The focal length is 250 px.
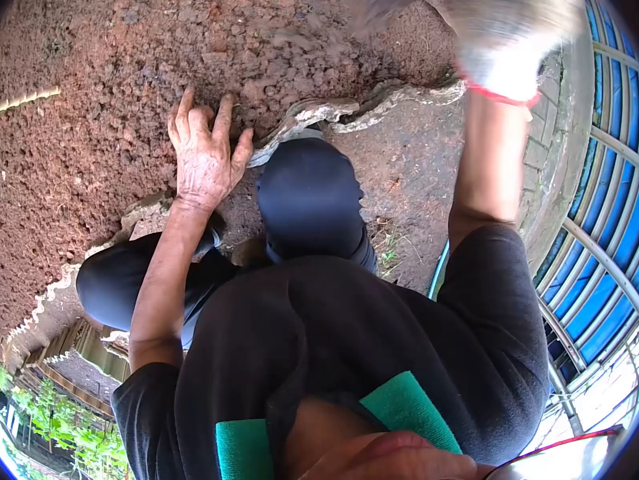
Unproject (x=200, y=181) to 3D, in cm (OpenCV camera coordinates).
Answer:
(-14.5, -7.2, 26.9)

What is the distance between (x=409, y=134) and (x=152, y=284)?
0.74 metres

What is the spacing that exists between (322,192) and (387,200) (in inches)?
23.66

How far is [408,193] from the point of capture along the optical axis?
79.0 centimetres

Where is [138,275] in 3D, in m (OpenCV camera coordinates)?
(-0.266, 0.054, 0.287)

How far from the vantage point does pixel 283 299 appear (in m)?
0.20

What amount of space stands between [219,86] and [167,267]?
0.838 feet

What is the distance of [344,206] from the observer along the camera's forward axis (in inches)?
10.18

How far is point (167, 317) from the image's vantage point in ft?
0.83

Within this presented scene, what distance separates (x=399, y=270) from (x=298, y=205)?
2.766ft

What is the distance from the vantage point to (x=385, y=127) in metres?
0.64

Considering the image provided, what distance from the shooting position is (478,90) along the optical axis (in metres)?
0.11

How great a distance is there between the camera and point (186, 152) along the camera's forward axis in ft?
0.82

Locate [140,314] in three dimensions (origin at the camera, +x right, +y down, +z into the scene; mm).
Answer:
(-216, 93, 231)

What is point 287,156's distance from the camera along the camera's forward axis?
0.743 ft

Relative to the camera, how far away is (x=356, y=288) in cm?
21.7
